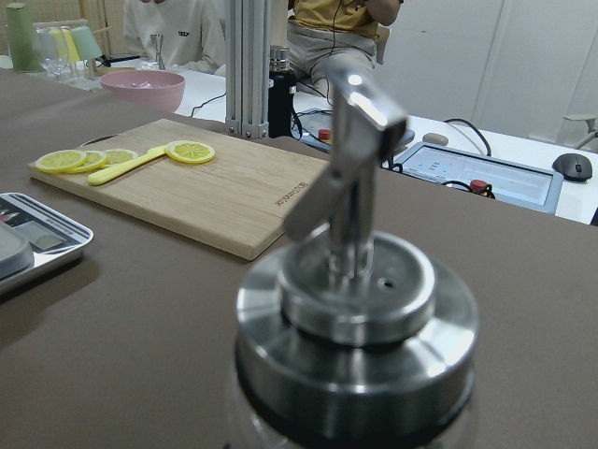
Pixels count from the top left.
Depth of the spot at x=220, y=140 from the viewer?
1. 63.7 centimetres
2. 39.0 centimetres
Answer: 1.
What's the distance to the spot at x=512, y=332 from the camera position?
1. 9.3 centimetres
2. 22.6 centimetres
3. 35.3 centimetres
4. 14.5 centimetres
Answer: 3.
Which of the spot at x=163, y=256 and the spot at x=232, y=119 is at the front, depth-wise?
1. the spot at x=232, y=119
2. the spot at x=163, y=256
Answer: 2.
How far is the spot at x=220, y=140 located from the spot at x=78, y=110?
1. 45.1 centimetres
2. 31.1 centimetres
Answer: 2.
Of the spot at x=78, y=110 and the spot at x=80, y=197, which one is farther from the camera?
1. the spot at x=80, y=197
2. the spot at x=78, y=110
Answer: 2.
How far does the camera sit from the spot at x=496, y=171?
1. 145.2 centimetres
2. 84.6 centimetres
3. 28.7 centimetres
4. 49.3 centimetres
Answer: 2.
